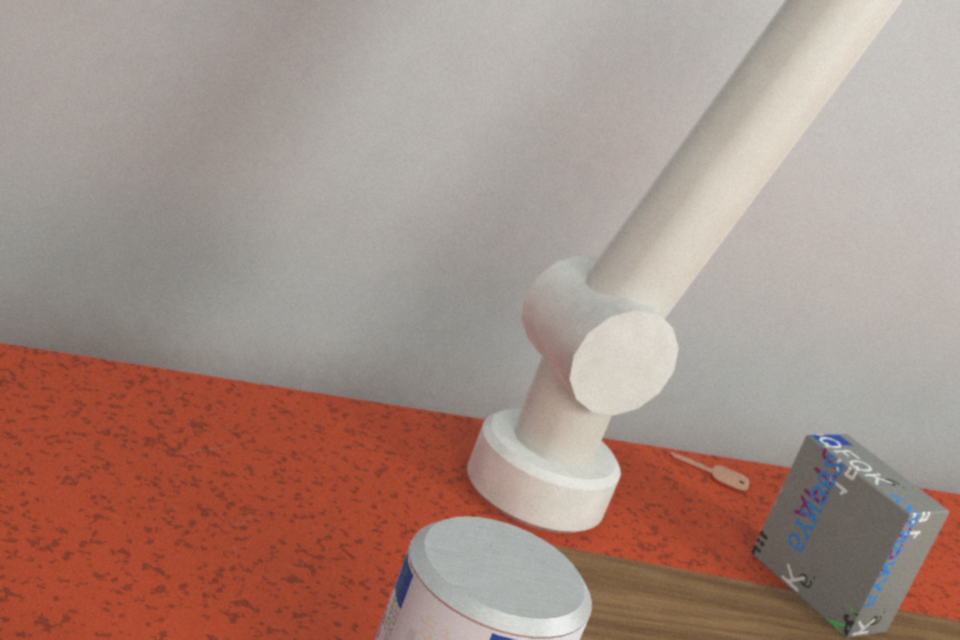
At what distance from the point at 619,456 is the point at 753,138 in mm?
254

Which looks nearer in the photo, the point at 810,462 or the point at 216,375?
the point at 810,462

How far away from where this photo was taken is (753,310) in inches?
42.95

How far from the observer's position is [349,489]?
746mm

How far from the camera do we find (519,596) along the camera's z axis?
0.470m

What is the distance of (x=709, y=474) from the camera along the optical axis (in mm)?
912

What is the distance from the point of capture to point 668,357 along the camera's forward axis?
0.752m

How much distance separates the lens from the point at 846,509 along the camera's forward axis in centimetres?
77.6

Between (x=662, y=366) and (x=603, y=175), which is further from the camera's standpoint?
(x=603, y=175)

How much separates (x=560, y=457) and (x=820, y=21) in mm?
265

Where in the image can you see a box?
(848, 534)

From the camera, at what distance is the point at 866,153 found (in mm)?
1055

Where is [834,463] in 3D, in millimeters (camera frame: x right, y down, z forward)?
(196, 79, 784)

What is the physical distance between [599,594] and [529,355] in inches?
13.42

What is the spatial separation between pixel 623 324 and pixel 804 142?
369 mm

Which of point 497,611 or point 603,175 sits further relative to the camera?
point 603,175

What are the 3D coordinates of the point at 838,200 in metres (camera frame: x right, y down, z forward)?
(0.270, -0.090, 1.067)

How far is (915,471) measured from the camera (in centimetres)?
121.8
